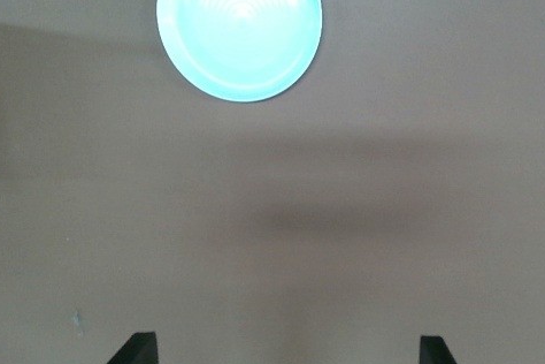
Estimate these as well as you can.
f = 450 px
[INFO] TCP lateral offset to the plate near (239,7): left: 3in
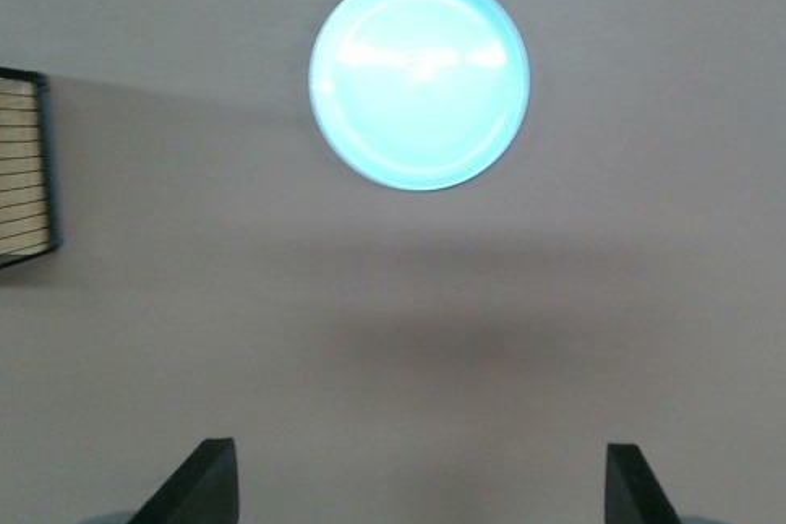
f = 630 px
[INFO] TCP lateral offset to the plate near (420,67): left: 1in
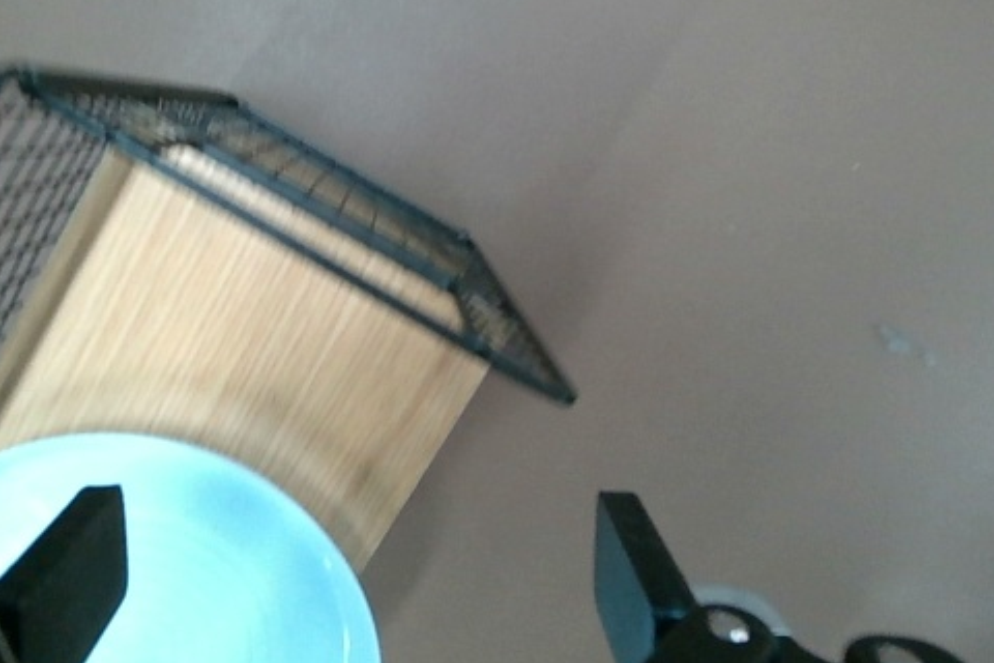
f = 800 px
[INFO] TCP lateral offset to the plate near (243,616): left: 2in
